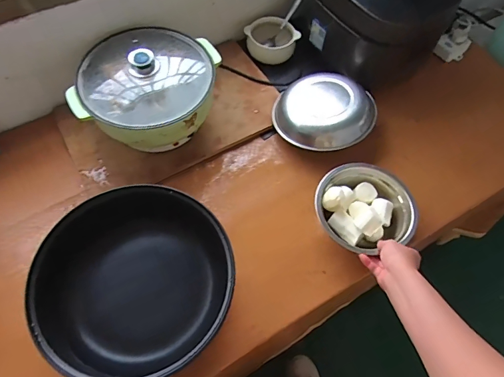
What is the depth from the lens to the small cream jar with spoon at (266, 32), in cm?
85.0
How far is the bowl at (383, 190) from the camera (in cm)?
66.5
